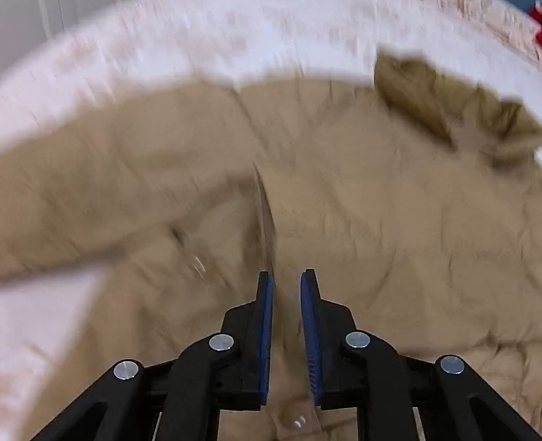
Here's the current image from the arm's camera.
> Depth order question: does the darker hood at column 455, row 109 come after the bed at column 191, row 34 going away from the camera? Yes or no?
No
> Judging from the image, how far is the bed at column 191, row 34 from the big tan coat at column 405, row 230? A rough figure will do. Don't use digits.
Three hundred ninety-five millimetres
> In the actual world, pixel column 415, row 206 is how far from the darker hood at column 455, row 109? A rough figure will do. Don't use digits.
Two hundred twelve millimetres
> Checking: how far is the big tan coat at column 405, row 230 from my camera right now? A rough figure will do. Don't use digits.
Two hundred nine millimetres
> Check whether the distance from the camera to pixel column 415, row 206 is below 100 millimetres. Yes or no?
No
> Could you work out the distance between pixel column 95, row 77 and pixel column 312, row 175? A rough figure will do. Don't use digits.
Two hundred ninety-five millimetres
